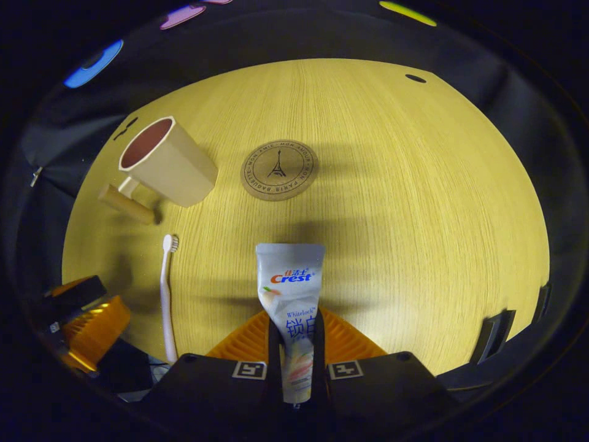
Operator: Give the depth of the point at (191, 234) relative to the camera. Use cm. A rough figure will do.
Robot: 20 cm
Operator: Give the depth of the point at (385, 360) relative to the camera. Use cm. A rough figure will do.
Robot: 6 cm
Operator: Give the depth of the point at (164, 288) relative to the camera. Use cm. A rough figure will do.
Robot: 17 cm
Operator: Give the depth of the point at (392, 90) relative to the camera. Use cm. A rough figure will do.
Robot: 26 cm
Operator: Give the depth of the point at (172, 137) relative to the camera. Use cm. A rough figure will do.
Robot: 14 cm
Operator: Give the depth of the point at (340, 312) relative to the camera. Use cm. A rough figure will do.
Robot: 15 cm
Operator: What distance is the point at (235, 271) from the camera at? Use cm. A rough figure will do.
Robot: 18 cm
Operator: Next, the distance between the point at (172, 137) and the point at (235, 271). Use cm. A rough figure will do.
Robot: 16 cm
